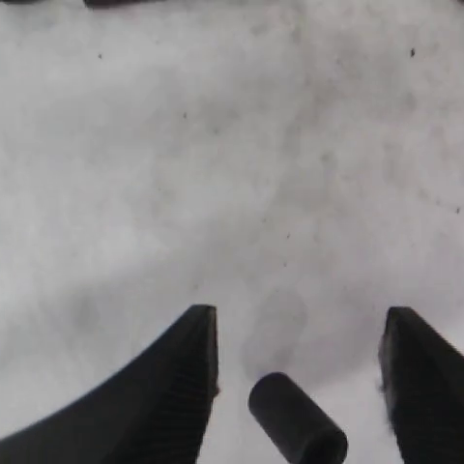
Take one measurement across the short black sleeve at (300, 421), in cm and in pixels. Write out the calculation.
Real size ≈ 1.8 cm
Opposite edges: (276, 446), (317, 405)
Size in pixels = √((317 − 276)² + (446 − 405)²) = 58 px
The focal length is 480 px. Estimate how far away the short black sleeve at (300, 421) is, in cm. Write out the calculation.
Distance from the camera = focal length × real size ÷ size in pixels = 480 × 1.8 ÷ 58 = 14.9 cm
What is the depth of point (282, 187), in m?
0.176
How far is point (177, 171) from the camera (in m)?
0.167
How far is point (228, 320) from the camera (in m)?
0.172
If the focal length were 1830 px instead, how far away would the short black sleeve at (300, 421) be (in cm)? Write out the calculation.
Distance from the camera = focal length × real size ÷ size in pixels = 1830 × 1.8 ÷ 58 = 56.8 cm
